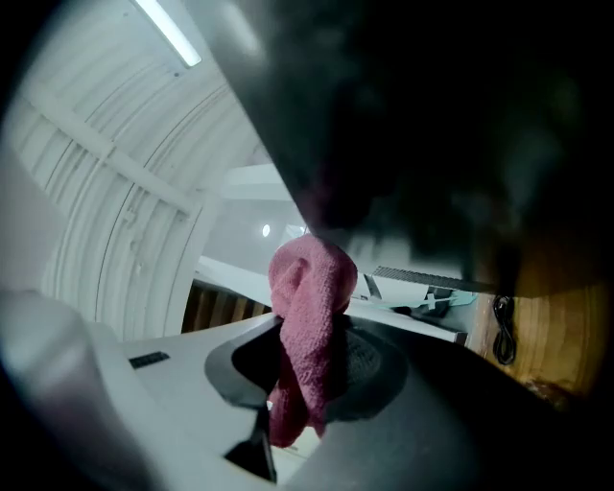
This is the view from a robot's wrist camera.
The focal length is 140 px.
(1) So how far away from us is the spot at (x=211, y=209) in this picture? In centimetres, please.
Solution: 143.1
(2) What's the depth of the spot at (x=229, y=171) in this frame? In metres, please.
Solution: 1.346
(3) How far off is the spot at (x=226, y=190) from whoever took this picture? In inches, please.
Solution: 53.6
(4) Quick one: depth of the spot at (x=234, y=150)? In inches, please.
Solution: 61.1
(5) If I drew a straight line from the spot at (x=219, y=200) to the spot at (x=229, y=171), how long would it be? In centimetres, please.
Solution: 37.3
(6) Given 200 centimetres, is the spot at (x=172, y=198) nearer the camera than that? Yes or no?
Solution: Yes.
